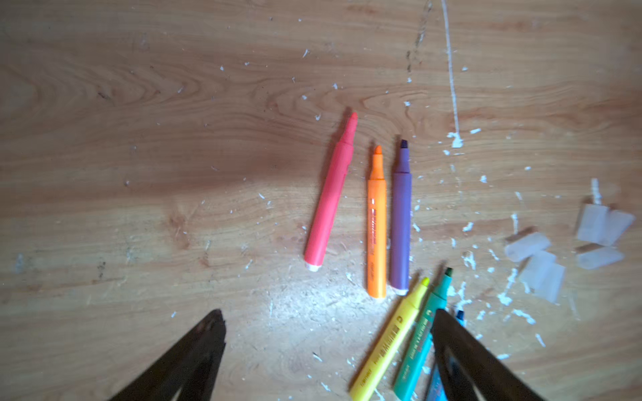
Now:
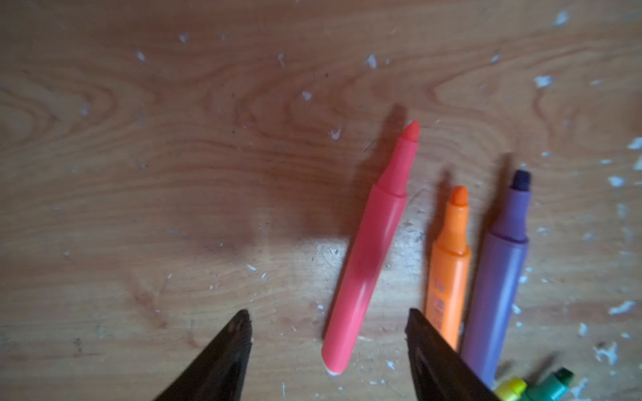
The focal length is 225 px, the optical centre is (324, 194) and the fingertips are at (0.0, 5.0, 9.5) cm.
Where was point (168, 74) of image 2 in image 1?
[234, 78]
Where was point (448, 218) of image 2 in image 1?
[374, 161]
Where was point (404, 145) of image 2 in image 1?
[351, 120]
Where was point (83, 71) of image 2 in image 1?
[186, 71]
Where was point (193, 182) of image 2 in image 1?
[234, 137]
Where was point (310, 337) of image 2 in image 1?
[295, 253]
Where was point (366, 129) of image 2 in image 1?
[333, 116]
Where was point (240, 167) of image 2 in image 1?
[264, 130]
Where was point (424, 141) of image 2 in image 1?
[360, 125]
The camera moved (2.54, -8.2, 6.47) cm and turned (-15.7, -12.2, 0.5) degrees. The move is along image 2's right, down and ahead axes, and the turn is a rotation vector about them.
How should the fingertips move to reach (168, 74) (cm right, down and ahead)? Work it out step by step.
In image 1: (234, 78)
Lens distortion: small
Corrected for the turn = (234, 78) rotated by (15.7, 12.2, -0.5) degrees = (273, -2)
Disparity in x = 273 - 168 = 105 px
Pixels from centre = 273 - 324 = -51 px
Depth = (focal length * move right - pixels from centre * move ahead) / disparity = (225 * 2.54 - (-51) * 6.47) / 105 = (571.5 - (-329.97)) / 105 = 901.47 / 105 = 8.6 cm
Right of the camera ~ -6.0 cm
Down from the camera ~ -4.3 cm
Offset = (right, down, depth) - fingertips = (-6.0, -4.3, 8.6) - (0.0, 5.0, 9.5) = (-6.0, -9.3, -0.9) cm
Would the fingertips close on that exact spot? no
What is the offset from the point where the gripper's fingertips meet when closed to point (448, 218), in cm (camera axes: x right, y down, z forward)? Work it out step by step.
In image 1: (374, 161)
Lens distortion: small
Corrected for the turn = (374, 161) rotated by (15.7, 12.2, -0.5) degrees = (434, 87)
Disparity in y = 87 - 218 = -131 px
Pixels from centre = 87 - 194 = -107 px
Depth = (focal length * move down - pixels from centre * move ahead) / disparity = (225 * (-8.2) - (-107) * 6.47) / (-131) = (-1845 - (-692.29)) / (-131) = -1152.71 / (-131) = 8.8 cm
Right of the camera = (x - centre x) * depth / focal length = (448 - 324) * 8.8 / 225 = 4.8 cm
Down from the camera = (y - centre y) * depth / focal length = (218 - 194) * 8.8 / 225 = 0.9 cm
Offset = (right, down, depth) - fingertips = (4.8, 0.9, 8.8) - (0.0, 5.0, 9.5) = (4.8, -4.1, -0.7) cm
Would the fingertips close on that exact spot? no
